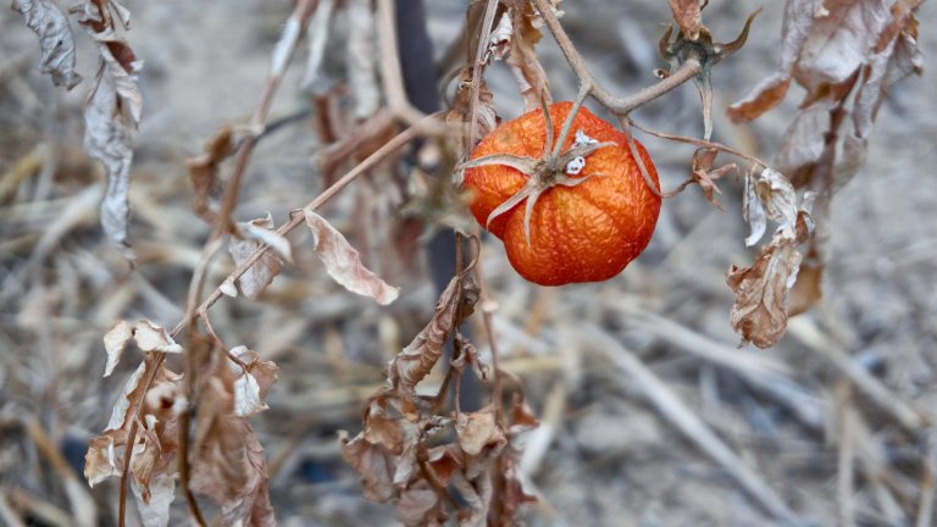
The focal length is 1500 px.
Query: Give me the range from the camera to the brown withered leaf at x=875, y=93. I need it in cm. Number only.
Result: 49.0
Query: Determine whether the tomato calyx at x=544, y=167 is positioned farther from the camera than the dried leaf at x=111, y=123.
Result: no
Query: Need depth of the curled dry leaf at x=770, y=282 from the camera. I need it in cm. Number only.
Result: 44.4
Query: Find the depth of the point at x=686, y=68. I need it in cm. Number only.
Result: 44.0
